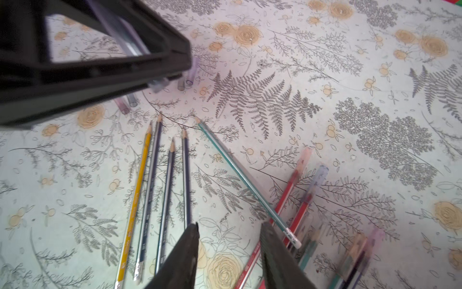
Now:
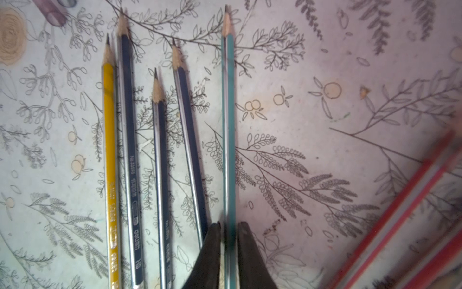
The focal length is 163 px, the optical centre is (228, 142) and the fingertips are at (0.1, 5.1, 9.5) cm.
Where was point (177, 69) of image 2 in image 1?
[184, 138]
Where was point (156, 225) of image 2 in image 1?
[159, 221]
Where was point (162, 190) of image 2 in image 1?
[166, 198]
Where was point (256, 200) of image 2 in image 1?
[217, 202]
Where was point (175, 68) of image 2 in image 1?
[183, 137]
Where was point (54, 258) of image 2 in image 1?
[73, 254]
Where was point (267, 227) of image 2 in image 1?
[222, 218]
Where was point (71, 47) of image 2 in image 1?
[128, 123]
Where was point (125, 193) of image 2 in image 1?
[143, 200]
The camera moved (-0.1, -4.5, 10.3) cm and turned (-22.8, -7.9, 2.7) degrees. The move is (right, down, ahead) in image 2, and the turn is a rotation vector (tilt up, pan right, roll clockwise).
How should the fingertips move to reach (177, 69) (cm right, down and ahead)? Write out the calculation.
In image 1: (184, 138)
Lens distortion: small, but non-square pixels can throw off triangulation
Estimated depth ≈ 9.3 cm
Right of the camera ≈ -2.9 cm
Down from the camera ≈ -3.9 cm
Offset = (right, down, depth) − fingertips = (-2.9, -3.9, 9.3) − (0.1, 5.1, 9.5) = (-3.0, -9.0, -0.2) cm
Between the fingers? no
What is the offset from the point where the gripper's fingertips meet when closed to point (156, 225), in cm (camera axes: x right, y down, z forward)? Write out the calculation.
In image 1: (159, 221)
Lens distortion: small
Corrected for the turn = (159, 221) rotated by (22.8, 7.9, -2.7) degrees = (192, 151)
Disparity in y = 151 − 225 = -74 px
Pixels from centre = 151 − 142 = 9 px
Depth = (focal length × move down − pixels from centre × move ahead) ÷ disparity = (163 × (-4.5) − 9 × 10.3) ÷ (-74) = (-733.5 − 92.7) ÷ (-74) = -826.2 ÷ (-74) = 11.2 cm
Right of the camera ≈ -4.9 cm
Down from the camera ≈ 5.4 cm
Offset = (right, down, depth) − fingertips = (-4.9, 5.4, 11.2) − (0.1, 5.1, 9.5) = (-5.0, 0.3, 1.7) cm
Between the fingers? no
